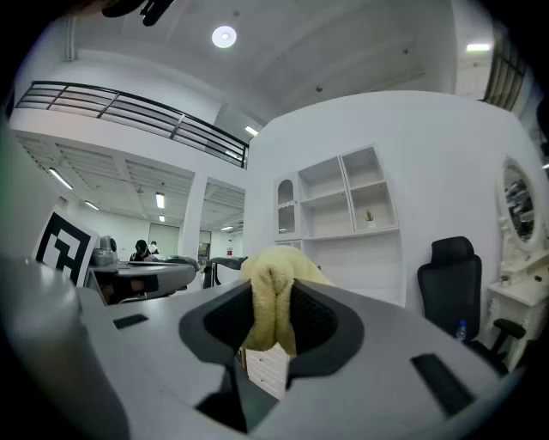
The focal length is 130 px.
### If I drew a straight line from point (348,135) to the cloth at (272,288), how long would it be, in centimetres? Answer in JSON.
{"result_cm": 161.5}

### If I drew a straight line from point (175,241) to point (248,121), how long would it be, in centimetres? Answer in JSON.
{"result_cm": 604.3}

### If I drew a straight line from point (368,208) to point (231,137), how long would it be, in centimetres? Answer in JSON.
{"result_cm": 315.9}

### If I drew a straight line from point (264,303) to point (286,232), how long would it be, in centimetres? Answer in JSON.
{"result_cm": 105.7}

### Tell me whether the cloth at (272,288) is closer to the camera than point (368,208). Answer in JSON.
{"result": true}

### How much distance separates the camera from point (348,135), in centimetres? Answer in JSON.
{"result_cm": 114.7}

